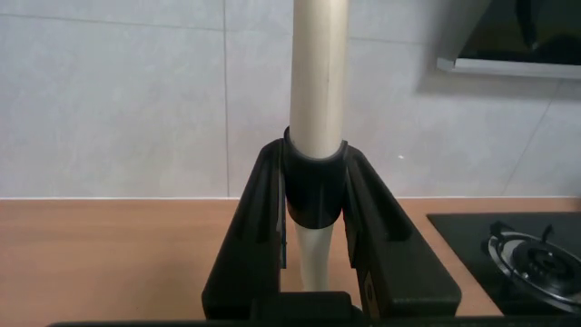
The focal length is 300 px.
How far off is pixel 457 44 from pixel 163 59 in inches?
23.41

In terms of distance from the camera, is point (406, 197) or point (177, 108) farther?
point (406, 197)

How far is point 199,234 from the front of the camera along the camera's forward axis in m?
0.63

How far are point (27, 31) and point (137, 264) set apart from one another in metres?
0.47

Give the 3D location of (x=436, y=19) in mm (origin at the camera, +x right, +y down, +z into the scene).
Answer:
(287, -290, 583)

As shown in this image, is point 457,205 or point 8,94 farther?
point 457,205

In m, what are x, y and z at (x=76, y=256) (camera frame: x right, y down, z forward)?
(-0.397, 0.168, 0.540)

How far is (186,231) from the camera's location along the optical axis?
2.091ft

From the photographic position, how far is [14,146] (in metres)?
0.62

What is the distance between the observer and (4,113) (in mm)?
592

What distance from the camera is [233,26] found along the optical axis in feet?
1.87

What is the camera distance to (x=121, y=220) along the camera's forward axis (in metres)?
0.64

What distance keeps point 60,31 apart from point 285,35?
16.32 inches

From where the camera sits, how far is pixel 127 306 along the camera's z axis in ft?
1.55

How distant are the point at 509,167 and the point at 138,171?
95.6cm

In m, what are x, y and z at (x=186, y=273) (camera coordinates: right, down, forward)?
(-0.193, 0.199, 0.543)

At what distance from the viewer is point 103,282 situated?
1.646ft

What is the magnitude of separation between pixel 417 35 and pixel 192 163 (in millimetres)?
560

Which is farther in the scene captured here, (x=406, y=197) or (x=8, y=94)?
(x=406, y=197)

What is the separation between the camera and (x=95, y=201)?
2.234 feet

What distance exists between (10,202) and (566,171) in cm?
139.9
